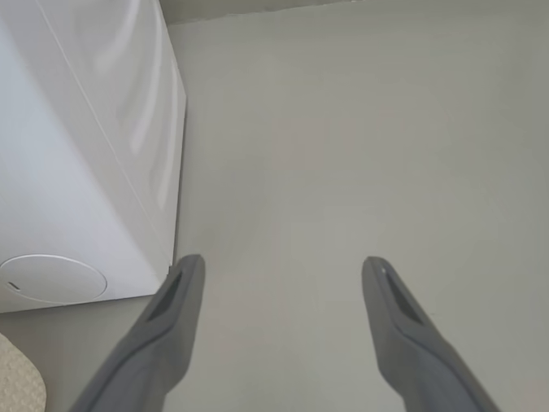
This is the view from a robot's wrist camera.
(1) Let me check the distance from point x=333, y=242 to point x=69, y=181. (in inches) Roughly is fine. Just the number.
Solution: 13
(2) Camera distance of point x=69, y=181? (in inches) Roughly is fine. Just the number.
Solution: 13
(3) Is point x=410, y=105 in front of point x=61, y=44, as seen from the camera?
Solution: No
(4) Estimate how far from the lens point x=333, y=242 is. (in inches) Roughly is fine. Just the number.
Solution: 21
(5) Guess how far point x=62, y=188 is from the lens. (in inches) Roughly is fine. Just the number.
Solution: 13
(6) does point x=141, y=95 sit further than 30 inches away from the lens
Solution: No
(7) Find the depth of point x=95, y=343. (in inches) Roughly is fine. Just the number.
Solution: 19
